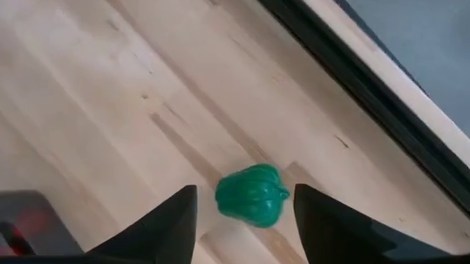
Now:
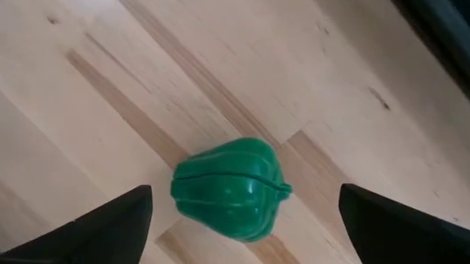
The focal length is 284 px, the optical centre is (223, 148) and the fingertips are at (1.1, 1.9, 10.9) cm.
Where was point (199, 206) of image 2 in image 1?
[233, 203]
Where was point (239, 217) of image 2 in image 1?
[259, 207]
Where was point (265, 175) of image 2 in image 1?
[273, 181]
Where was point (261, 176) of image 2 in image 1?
[271, 181]
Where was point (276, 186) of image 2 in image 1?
[281, 189]
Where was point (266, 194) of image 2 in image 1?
[275, 193]
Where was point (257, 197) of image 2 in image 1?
[270, 194]
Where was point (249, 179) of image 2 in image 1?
[264, 183]
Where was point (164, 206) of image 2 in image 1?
[205, 214]
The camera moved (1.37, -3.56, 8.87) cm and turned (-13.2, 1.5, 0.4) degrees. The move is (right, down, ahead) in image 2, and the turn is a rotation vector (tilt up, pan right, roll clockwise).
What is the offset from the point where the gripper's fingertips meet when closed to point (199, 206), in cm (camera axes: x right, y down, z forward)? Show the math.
Same point in image 1: (233, 203)
Lens distortion: small
Without the rotation = (233, 203) rotated by (13.2, -1.5, -0.4) degrees = (226, 137)
Parallax in y = 137 - 206 = -69 px
Pixels from centre = 137 - 148 = -11 px
Depth = (focal length · move down - pixels from centre · move ahead) / parallax = (284 · (-3.56) - (-11) · 8.87) / (-69) = (-1011.04 - (-97.57)) / (-69) = -913.47 / (-69) = 13.2 cm
Right of the camera = (x - centre x) · depth / focal length = (199 - 223) · 13.2 / 284 = -1.1 cm
Down from the camera = (y - centre y) · depth / focal length = (206 - 148) · 13.2 / 284 = 2.7 cm
From the fingertips = (right, down, depth) - fingertips = (-1.1, 2.7, 13.2) - (1.1, 1.9, 10.9) = (-2.2, 0.8, 2.3) cm
If I closed now, would that point be between the fingertips? no
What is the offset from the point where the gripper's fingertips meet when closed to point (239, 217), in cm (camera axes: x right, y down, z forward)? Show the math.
Same point in image 1: (259, 207)
Lens distortion: small
Without the rotation = (259, 207) rotated by (13.2, -1.5, -0.4) degrees = (251, 140)
Parallax in y = 140 - 217 = -77 px
Pixels from centre = 140 - 148 = -8 px
Depth = (focal length · move down - pixels from centre · move ahead) / parallax = (284 · (-3.56) - (-8) · 8.87) / (-77) = (-1011.04 - (-70.96)) / (-77) = -940.08 / (-77) = 12.2 cm
Right of the camera = (x - centre x) · depth / focal length = (239 - 223) · 12.2 / 284 = 0.7 cm
Down from the camera = (y - centre y) · depth / focal length = (217 - 148) · 12.2 / 284 = 3.0 cm
From the fingertips = (right, down, depth) - fingertips = (0.7, 3.0, 12.2) - (1.1, 1.9, 10.9) = (-0.4, 1.1, 1.3) cm
If I closed now, would that point be between the fingertips? maybe
